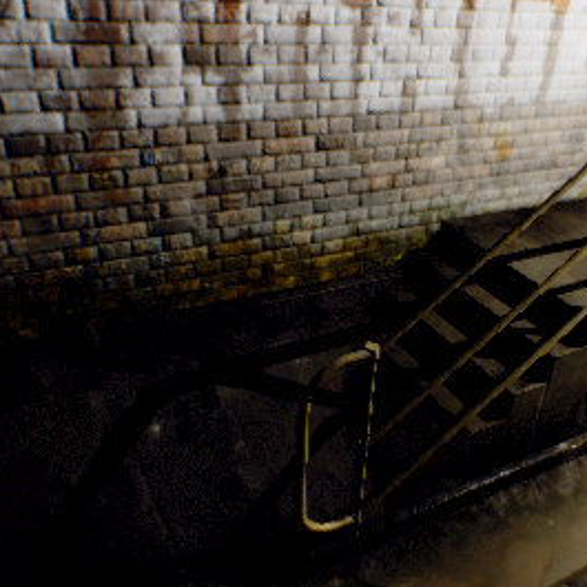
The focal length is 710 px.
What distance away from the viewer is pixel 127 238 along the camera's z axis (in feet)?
12.5

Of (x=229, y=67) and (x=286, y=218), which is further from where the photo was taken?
(x=286, y=218)

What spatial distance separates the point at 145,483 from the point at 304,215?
1705mm

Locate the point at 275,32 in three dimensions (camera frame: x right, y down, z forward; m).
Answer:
(-0.05, -1.26, 3.64)

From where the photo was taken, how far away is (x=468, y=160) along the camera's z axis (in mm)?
4560

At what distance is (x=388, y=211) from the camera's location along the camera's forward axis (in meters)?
4.46

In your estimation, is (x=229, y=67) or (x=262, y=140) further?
(x=262, y=140)

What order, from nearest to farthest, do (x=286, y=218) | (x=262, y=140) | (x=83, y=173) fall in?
(x=83, y=173), (x=262, y=140), (x=286, y=218)

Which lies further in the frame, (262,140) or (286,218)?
(286,218)

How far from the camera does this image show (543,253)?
170 inches

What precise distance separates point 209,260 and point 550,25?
254 centimetres

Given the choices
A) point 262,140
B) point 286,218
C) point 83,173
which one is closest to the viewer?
point 83,173

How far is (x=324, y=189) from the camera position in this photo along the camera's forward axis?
4182 mm

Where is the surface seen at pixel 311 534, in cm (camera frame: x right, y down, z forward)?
(10, 119, 341)

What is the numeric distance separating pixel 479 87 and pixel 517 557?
109 inches

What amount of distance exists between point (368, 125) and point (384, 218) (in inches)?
24.3

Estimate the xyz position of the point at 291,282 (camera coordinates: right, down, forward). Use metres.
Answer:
(0.02, -0.05, 4.39)

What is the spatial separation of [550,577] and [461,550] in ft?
1.53

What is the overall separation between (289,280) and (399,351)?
793 mm

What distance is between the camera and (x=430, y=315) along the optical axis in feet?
14.0

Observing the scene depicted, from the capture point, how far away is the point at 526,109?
4578mm

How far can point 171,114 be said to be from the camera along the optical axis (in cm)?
362

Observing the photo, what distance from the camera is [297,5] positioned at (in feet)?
11.9
